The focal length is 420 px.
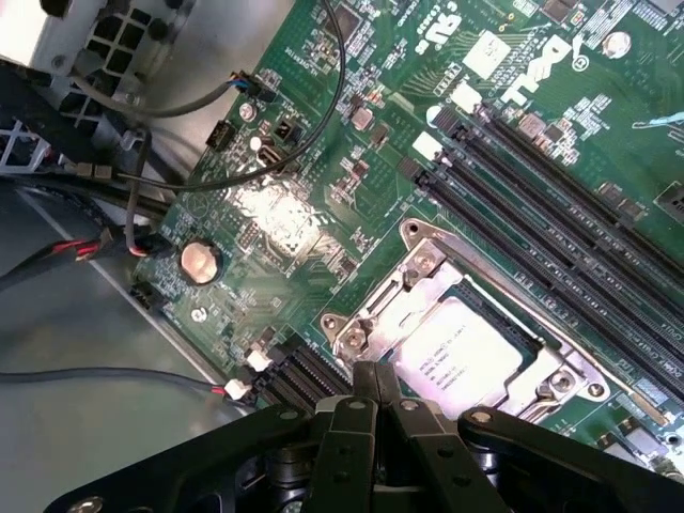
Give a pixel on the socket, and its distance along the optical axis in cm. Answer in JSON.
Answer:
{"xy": [470, 342], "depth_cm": 16.6}

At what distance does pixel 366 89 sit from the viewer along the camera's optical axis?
0.168 meters

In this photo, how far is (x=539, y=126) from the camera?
150 mm

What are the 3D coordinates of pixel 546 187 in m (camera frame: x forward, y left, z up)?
(0.151, -0.074, 0.027)

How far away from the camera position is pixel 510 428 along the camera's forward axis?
0.099 meters

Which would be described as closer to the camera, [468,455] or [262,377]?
[468,455]

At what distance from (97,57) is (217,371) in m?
0.150

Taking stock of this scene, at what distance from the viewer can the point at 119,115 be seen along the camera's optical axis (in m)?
0.218

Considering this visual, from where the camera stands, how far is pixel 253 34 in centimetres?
19.3

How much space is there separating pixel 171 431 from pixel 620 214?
193 mm

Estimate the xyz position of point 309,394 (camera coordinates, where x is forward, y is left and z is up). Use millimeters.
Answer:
(198, 15, -63)

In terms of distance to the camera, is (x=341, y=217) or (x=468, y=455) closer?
(x=468, y=455)

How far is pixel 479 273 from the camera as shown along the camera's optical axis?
16.5 cm

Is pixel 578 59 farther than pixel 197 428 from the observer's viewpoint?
No

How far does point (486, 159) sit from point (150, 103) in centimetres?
17.0

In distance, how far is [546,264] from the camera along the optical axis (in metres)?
0.157

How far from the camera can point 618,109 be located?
0.471 feet

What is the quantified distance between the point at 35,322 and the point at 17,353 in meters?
0.018
